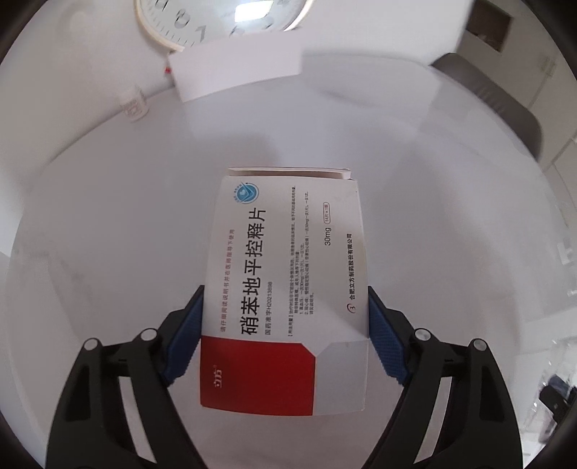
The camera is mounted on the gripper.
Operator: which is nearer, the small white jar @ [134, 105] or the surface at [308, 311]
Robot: The surface at [308, 311], it seems.
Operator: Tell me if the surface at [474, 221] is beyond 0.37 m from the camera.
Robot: Nope.
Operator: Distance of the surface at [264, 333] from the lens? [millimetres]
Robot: The depth is 91 mm.
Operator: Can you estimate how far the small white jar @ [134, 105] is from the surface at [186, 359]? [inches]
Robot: That's roughly 12.8 in.
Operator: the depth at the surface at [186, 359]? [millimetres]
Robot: About 72 mm.
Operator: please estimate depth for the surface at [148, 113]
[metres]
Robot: Around 0.245 m.
